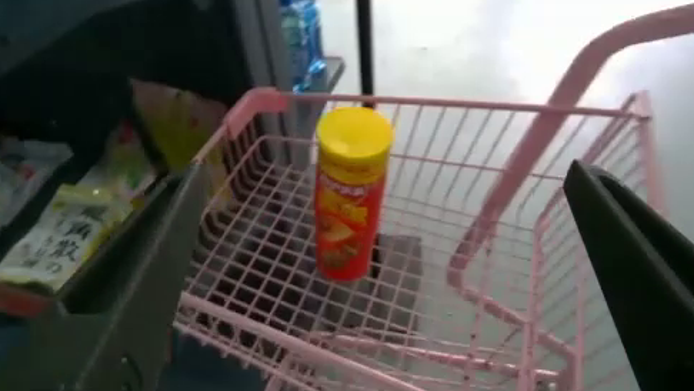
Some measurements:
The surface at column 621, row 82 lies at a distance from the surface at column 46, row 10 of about 199 cm.
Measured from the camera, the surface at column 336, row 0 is 231 cm away.
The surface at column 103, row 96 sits 72 cm from the camera.
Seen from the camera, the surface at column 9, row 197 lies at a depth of 70 cm.
